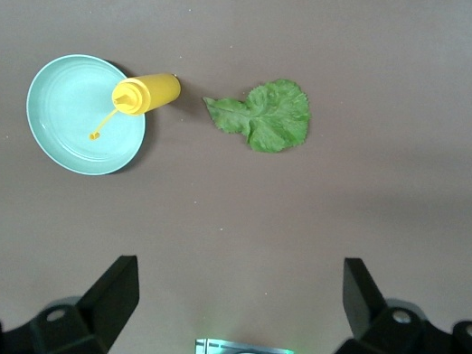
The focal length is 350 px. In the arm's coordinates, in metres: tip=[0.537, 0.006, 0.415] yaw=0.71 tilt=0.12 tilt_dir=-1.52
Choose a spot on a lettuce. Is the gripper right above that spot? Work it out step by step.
Lettuce: pixel (263, 114)
Going straight down, the gripper lands at: (276, 123)
Error right in the picture ≈ -0.020 m
Error up in the picture ≈ 0.016 m
Picture right, in the arm's axes = (cos(yaw), sin(yaw)) = (cos(0.71), sin(0.71)) = (0.758, 0.652)
Picture up, in the arm's axes = (-sin(yaw), cos(yaw)) = (-0.652, 0.758)
Move = error right * picture right + error up * picture up = -0.020 * (0.758, 0.652) + 0.016 * (-0.652, 0.758) = (-0.026, -0.001) m
Target = tip + move = (0.537, 0.006) + (-0.026, -0.001) = (0.511, 0.005) m
Distance to move = sqrt((-0.026)^2 + (-0.001)^2) = 0.026 m
Lined up (within 0.02 m)? 0.026 >= 0.02, so no
